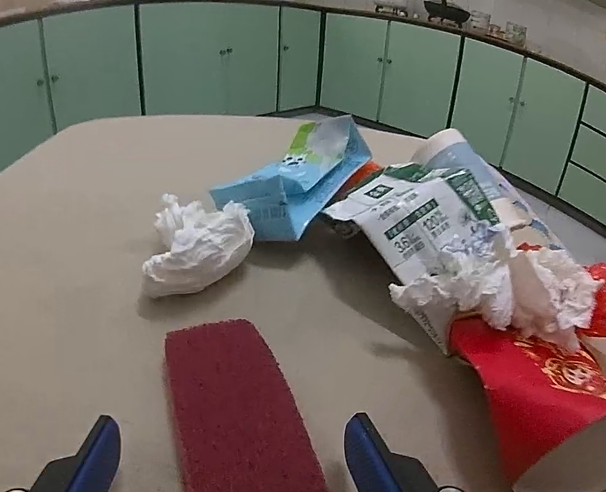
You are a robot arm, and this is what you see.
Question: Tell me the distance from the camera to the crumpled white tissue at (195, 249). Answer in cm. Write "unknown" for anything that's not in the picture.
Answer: 16.8 cm from the camera.

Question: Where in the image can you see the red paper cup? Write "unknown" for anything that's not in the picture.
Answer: (548, 400)

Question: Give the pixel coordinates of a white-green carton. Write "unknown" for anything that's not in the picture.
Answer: (412, 212)

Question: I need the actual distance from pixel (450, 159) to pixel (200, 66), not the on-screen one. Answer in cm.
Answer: Looks like 181.0 cm.

